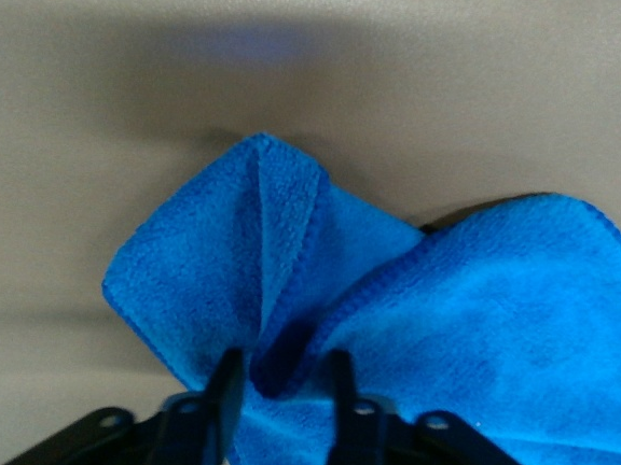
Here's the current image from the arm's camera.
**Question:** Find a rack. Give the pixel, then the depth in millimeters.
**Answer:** I don't see a rack.

